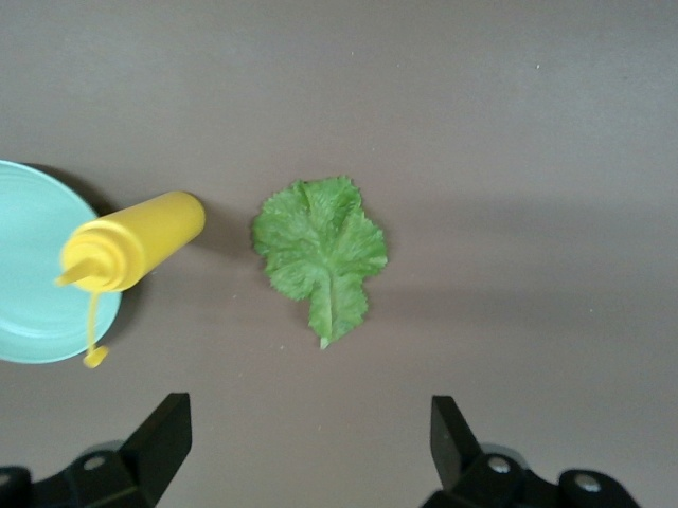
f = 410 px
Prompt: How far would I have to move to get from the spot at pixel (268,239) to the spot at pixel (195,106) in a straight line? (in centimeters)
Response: 13.3cm

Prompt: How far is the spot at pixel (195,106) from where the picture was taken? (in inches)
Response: 14.0in

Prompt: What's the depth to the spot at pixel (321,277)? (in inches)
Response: 15.3in

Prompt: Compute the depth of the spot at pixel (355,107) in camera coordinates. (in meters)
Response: 0.356m

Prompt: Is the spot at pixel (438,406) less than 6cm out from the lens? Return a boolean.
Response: False

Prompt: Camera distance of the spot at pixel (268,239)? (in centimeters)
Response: 38.4cm

